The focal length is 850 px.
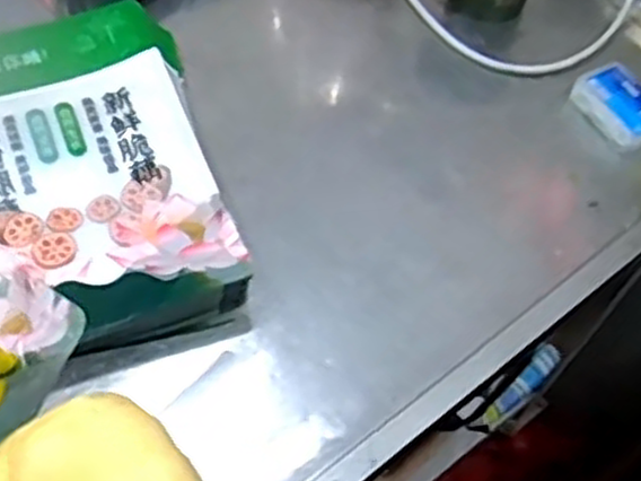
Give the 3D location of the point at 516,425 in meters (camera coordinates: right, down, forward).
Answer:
(0.327, 0.309, 1.431)

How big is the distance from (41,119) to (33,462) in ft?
1.22

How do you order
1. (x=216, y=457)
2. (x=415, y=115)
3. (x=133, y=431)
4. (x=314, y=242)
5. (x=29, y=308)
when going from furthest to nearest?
(x=415, y=115), (x=314, y=242), (x=216, y=457), (x=29, y=308), (x=133, y=431)

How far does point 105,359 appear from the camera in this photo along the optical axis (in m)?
0.60

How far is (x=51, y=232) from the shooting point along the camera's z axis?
612mm

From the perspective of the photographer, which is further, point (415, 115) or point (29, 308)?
point (415, 115)

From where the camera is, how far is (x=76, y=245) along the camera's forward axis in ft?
1.99

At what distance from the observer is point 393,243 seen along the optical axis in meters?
0.69

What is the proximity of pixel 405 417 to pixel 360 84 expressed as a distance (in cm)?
34.1

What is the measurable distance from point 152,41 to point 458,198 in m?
0.30

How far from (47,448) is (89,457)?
0.02 metres

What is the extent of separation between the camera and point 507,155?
75.5 centimetres

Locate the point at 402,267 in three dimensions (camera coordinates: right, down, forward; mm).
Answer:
(65, 21, 674)

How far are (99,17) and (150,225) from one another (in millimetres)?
217

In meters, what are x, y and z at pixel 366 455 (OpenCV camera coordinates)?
(0.030, 0.142, 0.560)

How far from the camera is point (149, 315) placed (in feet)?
1.91

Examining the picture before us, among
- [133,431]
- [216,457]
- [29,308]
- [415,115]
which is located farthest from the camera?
[415,115]

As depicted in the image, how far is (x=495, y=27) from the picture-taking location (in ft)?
2.76

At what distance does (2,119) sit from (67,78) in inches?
2.59

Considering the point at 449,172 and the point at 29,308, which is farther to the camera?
the point at 449,172

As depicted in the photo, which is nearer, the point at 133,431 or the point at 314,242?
the point at 133,431

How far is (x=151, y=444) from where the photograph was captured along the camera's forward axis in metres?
0.38

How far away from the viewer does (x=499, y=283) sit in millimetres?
669
